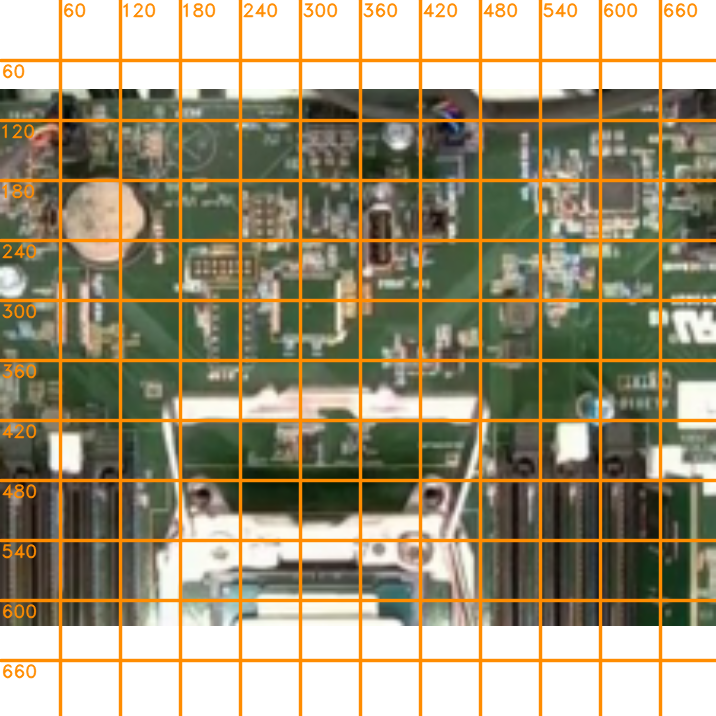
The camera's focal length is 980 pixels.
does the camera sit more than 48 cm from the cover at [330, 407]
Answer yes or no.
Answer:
no
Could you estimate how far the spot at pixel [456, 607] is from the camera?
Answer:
about 23.6 cm
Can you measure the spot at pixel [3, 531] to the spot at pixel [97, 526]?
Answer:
about 2.2 cm
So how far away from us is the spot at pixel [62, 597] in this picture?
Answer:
about 22.9 cm
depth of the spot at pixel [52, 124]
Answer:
about 21.2 cm
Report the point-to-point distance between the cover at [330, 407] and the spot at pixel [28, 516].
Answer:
about 7.7 cm
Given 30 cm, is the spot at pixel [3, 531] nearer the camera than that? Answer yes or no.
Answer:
yes
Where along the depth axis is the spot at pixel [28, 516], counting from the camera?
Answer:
about 22.6 cm
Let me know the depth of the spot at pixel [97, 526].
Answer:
about 23.0 cm
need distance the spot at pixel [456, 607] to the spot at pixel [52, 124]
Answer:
about 14.6 cm
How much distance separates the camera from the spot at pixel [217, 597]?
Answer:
about 22.9 cm
